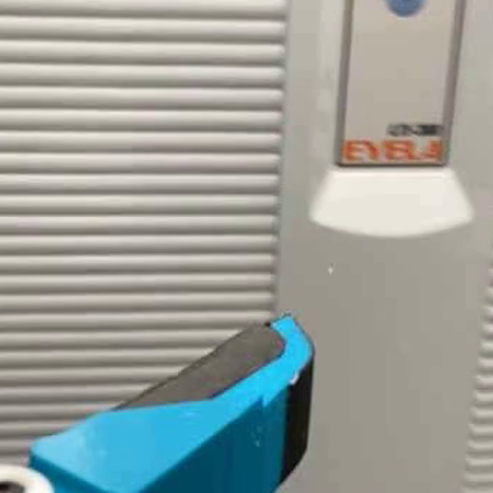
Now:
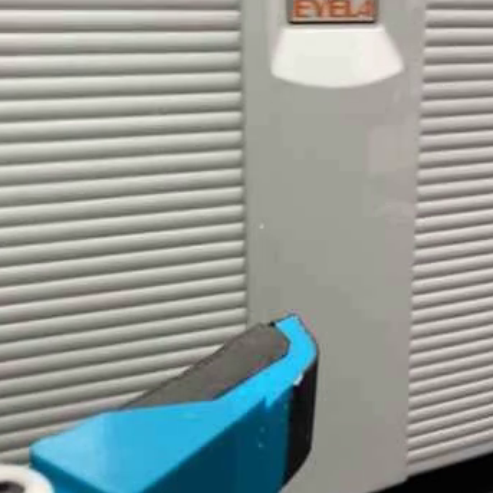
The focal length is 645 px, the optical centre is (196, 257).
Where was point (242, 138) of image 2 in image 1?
[274, 282]
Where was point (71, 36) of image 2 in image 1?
[101, 178]
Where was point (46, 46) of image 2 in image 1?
[76, 187]
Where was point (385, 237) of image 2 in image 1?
[438, 396]
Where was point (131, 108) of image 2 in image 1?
[157, 247]
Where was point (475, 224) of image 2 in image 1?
out of view
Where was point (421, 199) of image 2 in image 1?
[488, 357]
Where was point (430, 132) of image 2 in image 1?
out of view
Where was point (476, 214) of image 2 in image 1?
out of view
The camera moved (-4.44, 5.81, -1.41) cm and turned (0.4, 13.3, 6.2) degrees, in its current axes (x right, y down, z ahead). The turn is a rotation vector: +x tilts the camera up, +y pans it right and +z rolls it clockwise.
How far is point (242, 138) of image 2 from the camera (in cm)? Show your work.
In image 1: (274, 282)
Lens distortion: small
Corrected for the turn = (274, 282) rotated by (-0.4, -13.3, -6.2) degrees = (126, 286)
Shift in y = 286 − 138 = 148 px
Pixels from centre = 286 − 257 = 29 px
Depth = (focal length × move down − pixels from centre × move ahead) ÷ shift = (645 × 5.81 − 29 × (-1.41)) ÷ 148 = (3747.45 − (-40.89)) ÷ 148 = 3788.34 ÷ 148 = 25.6 cm
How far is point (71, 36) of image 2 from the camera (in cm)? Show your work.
In image 1: (101, 178)
Lens distortion: small
Corrected for the turn = (101, 178) rotated by (-0.4, -13.3, -6.2) degrees = (-69, 197)
Shift in y = 197 − 36 = 161 px
Pixels from centre = 197 − 257 = -60 px
Depth = (focal length × move down − pixels from centre × move ahead) ÷ shift = (645 × 5.81 − (-60) × (-1.41)) ÷ 161 = (3747.45 − 84.6) ÷ 161 = 3662.85 ÷ 161 = 22.8 cm
